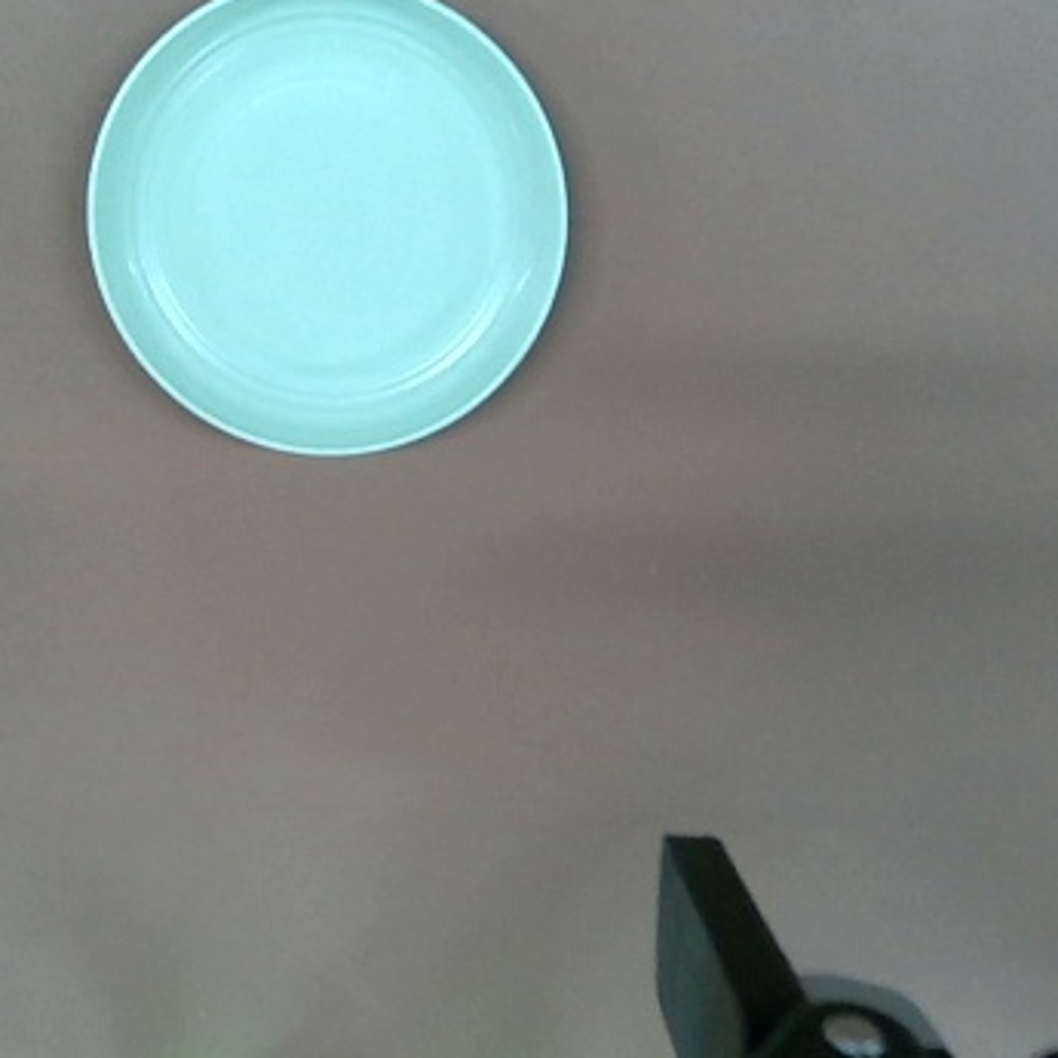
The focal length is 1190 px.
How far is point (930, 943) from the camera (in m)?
0.634
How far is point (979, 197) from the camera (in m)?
0.518
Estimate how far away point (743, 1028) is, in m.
0.113
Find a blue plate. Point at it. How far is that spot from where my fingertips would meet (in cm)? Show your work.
Where the fingertips would meet: pixel (321, 863), depth ≈ 16.4 cm
Blue plate: pixel (326, 219), depth ≈ 51.1 cm
Forward = object depth - fingertip depth = 51.1 - 16.4 = 34.7 cm
Right of the fingertips ≈ -2.1 cm
Down from the fingertips ≈ -15.1 cm
Total distance = √(forward² + right² + down²) = √(34.7² + (-2.1)² + (-15.1)²) = 37.9 cm
